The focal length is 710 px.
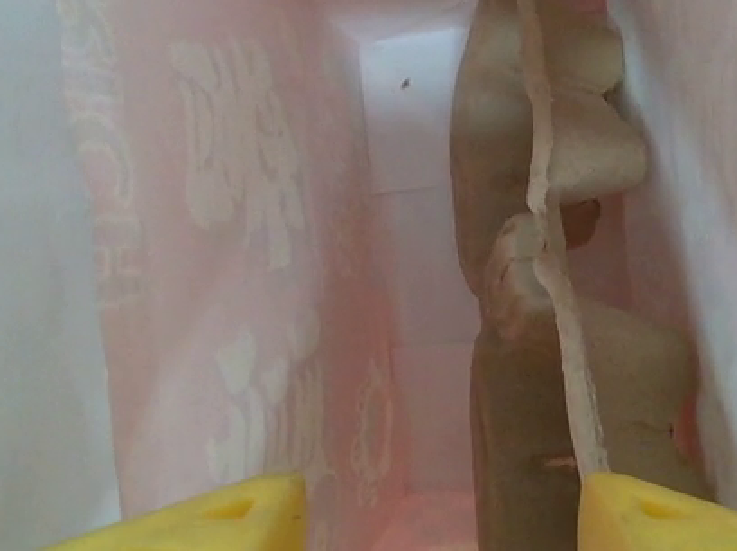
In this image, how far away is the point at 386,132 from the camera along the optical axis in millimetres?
171

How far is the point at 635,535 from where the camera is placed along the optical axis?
0.071 meters

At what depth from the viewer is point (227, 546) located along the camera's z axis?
0.241 ft

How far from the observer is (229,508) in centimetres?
8.3

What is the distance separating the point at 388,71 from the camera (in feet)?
0.555
